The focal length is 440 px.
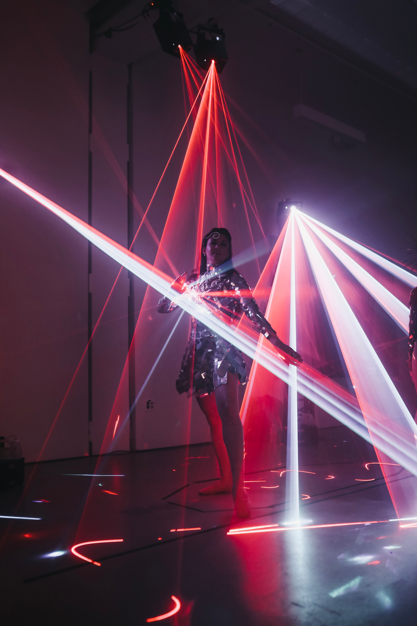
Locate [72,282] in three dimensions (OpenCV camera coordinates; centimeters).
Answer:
(-107, -24, 349)

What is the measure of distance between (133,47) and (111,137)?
757 mm

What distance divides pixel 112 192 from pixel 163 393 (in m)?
1.78

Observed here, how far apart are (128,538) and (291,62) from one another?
5.20 metres

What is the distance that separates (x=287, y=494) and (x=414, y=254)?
5710 millimetres

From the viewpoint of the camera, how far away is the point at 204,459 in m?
3.26

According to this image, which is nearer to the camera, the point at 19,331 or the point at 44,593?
the point at 44,593

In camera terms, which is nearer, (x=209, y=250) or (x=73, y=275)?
(x=209, y=250)

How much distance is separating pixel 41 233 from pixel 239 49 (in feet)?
9.79

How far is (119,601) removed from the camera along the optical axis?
1176 millimetres

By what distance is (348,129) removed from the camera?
5.60 metres

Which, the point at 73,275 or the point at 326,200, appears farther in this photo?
the point at 326,200

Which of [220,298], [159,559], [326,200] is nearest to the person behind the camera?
[159,559]

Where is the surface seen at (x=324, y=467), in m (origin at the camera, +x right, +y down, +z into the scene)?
(0.75, 1.00, 2.85)

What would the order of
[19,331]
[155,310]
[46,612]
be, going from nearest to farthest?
1. [46,612]
2. [19,331]
3. [155,310]

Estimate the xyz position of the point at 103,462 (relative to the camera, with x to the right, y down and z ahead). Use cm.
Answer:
(-76, 107, 316)

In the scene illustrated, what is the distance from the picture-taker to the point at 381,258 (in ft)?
21.3

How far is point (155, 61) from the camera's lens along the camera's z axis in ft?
13.5

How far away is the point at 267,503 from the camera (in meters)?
2.07

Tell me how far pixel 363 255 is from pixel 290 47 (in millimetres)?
2861

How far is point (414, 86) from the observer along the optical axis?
6207 millimetres

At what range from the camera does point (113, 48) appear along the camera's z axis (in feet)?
12.2

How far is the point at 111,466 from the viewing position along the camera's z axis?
301 cm
